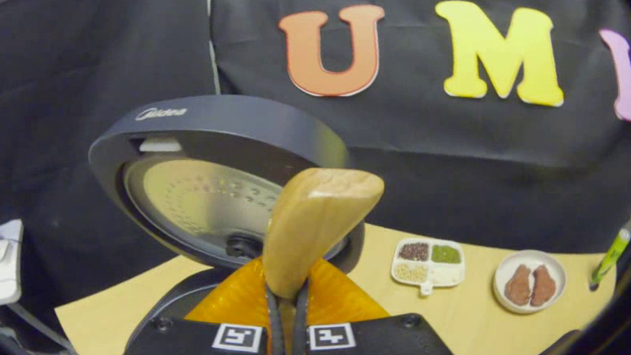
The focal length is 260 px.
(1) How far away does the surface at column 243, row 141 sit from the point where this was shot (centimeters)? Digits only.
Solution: 10.9
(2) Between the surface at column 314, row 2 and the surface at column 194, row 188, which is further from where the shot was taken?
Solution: surface at column 314, row 2
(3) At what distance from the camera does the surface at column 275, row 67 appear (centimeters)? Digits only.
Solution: 69.1
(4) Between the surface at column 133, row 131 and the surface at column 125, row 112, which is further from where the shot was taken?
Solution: surface at column 125, row 112
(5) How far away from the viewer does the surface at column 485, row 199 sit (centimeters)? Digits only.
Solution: 59.5
